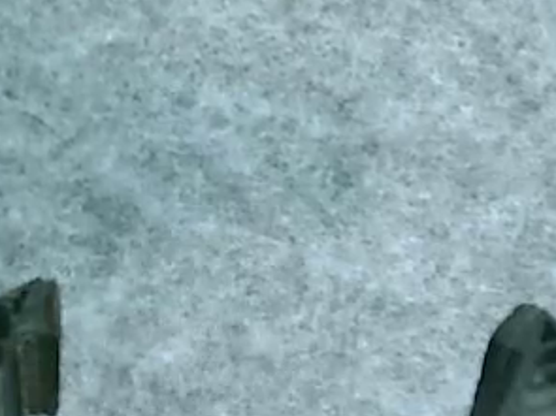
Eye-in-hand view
> Straight-line distance, the spot at pixel (x=462, y=275) to the spot at pixel (x=489, y=315)? Report lengths in meters. Number only.
0.009
> Straight-line distance, the spot at pixel (x=366, y=49) to the spot at pixel (x=70, y=223)? Report lengths in meters. Number only.
0.064
> Straight-line distance, the spot at pixel (x=262, y=208) to the spot at pixel (x=457, y=48)? Report lengths in meters. Number only.
0.048
